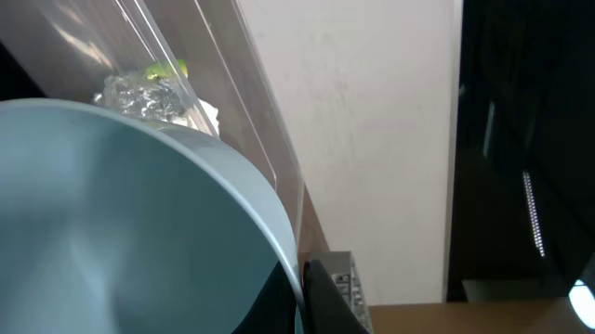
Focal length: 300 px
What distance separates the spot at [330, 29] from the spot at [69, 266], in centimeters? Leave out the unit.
52.2

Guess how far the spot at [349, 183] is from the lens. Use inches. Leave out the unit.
30.3

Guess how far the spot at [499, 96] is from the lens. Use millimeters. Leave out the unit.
633

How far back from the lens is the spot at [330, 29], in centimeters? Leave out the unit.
53.3

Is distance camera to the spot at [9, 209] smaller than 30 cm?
Yes.

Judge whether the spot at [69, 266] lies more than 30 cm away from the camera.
No.

